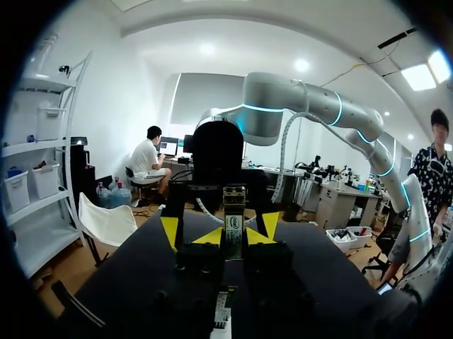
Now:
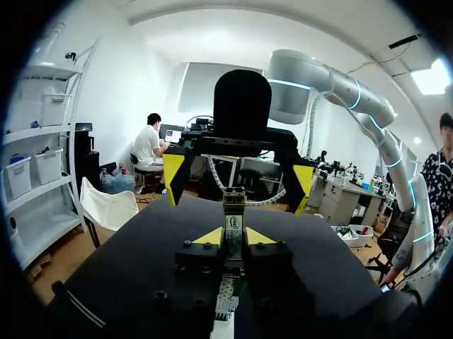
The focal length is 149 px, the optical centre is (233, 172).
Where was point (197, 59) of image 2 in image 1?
[188, 70]
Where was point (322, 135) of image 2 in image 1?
[316, 139]
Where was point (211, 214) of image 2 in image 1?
[207, 228]
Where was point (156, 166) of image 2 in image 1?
[151, 178]
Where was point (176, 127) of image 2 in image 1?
[170, 139]
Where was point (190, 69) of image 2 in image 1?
[181, 80]
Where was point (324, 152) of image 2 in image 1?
[318, 157]
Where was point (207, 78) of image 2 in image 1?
[198, 89]
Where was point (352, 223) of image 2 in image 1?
[350, 225]
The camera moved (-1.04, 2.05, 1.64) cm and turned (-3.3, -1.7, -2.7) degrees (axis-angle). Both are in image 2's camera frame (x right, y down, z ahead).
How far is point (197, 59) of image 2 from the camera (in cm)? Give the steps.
Same point in image 1: (188, 70)
Lens distortion: too large to triangulate
Depth ≈ 239.5 cm
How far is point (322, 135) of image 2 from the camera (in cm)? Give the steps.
Same point in image 1: (316, 139)
Lens distortion: too large to triangulate
Depth ≈ 256.3 cm
